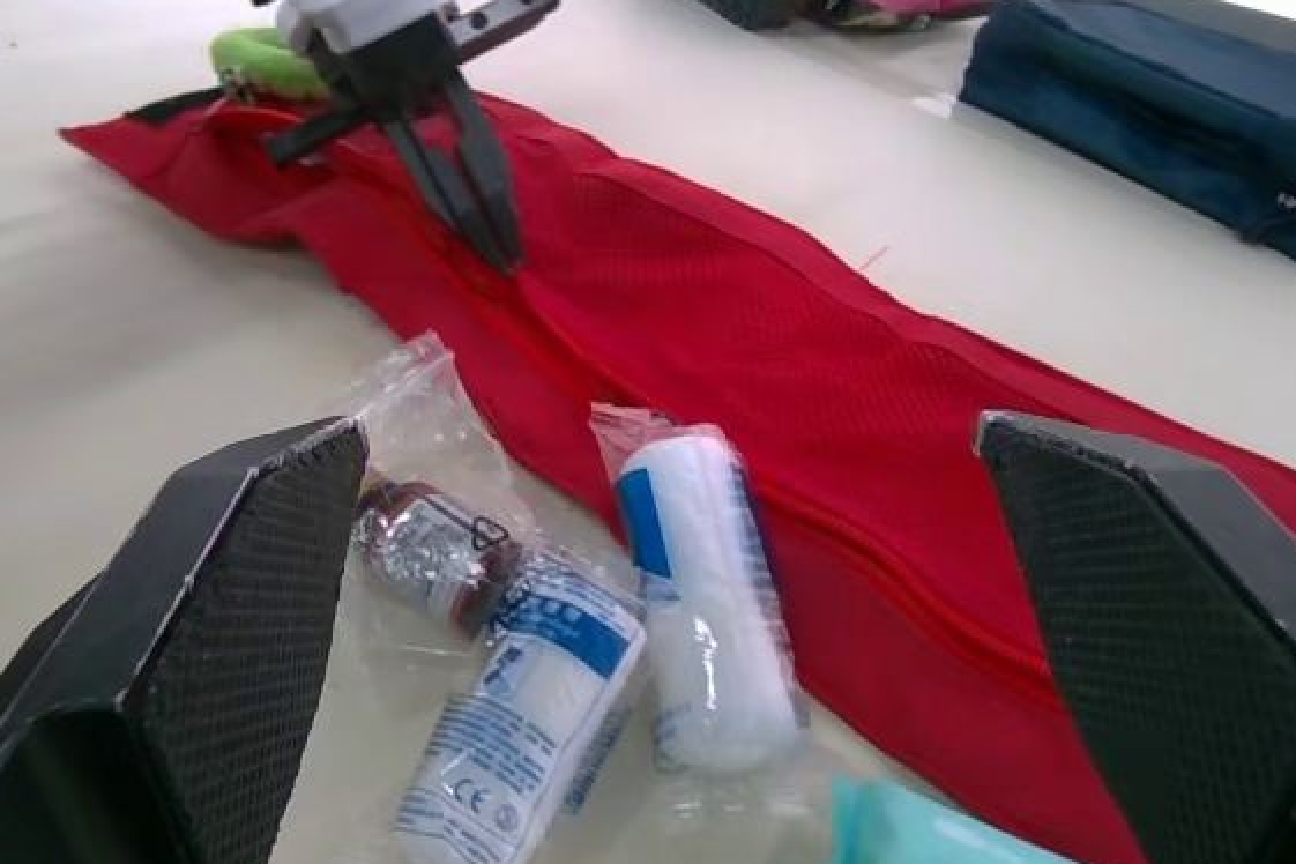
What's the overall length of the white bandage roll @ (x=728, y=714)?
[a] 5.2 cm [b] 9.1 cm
b
